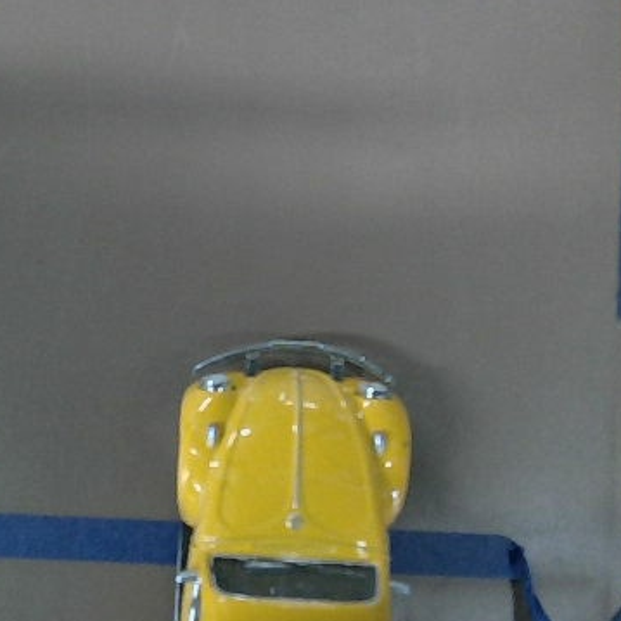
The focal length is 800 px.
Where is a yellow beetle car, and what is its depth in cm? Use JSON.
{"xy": [293, 462], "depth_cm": 15.1}
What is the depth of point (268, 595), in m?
0.140
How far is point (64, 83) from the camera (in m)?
0.188
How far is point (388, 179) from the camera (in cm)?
19.0
